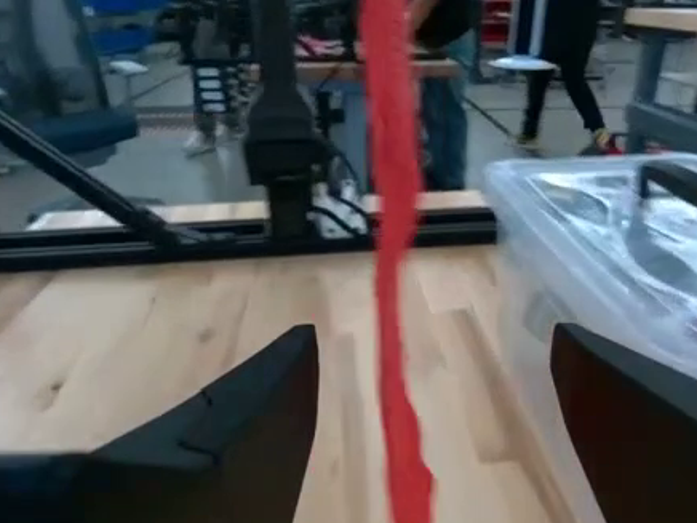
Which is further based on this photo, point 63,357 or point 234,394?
point 63,357

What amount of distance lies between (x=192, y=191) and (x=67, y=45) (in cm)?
93.5

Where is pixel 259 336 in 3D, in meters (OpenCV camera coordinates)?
(-0.079, 0.068, 0.473)

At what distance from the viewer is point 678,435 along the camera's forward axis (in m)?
0.063

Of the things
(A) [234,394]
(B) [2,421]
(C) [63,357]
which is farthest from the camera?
(C) [63,357]

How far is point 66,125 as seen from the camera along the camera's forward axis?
2.516 metres

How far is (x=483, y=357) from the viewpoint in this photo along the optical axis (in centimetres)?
42.8

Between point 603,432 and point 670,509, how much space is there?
17mm

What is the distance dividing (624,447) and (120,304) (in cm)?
53.2

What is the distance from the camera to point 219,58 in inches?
82.62

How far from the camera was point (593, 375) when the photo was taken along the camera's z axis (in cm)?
8.4

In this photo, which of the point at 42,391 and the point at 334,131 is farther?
the point at 334,131

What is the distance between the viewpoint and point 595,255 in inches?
9.73

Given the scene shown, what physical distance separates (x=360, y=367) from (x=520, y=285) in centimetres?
14.6

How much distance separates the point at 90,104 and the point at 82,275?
253.6 cm

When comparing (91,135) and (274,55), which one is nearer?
(274,55)

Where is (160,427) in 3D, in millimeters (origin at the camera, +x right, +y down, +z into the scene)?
(-23, 20, 65)

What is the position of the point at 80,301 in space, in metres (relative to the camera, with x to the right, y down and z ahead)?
(-0.271, 0.041, 0.544)

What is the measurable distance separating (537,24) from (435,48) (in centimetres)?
98.8

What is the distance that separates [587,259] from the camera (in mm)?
238

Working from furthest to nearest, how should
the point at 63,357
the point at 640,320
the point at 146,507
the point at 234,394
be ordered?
the point at 63,357 > the point at 640,320 > the point at 234,394 > the point at 146,507

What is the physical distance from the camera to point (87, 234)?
2.123 feet

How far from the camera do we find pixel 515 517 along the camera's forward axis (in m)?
0.290
